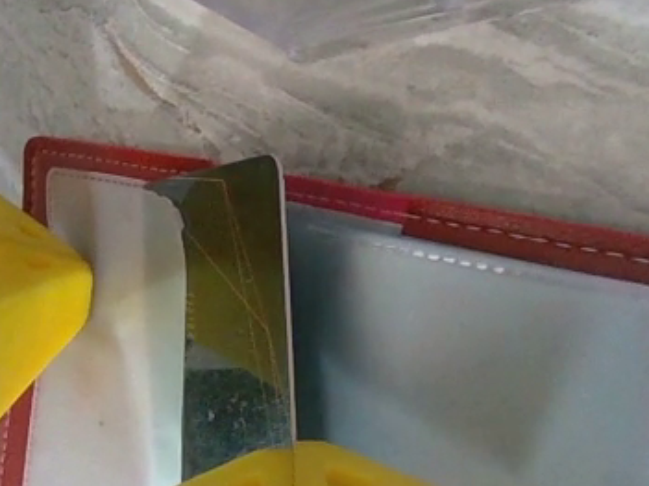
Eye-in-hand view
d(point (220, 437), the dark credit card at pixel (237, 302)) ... 2.2 cm
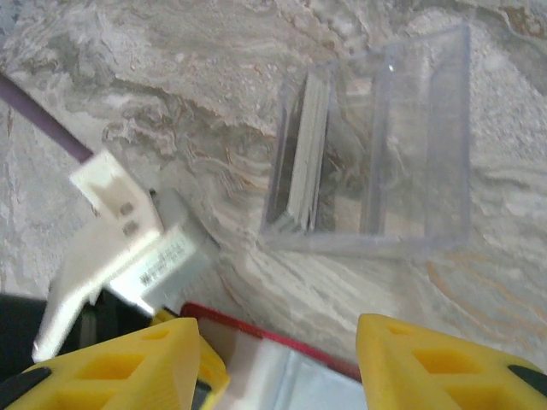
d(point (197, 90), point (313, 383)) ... 25.2 cm
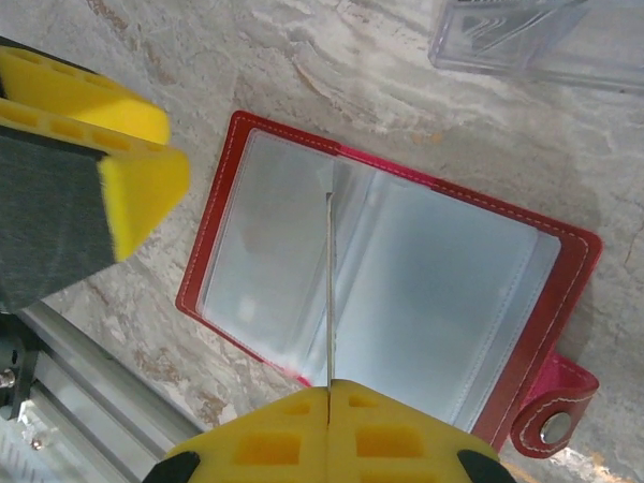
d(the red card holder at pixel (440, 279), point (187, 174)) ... 10.0 cm
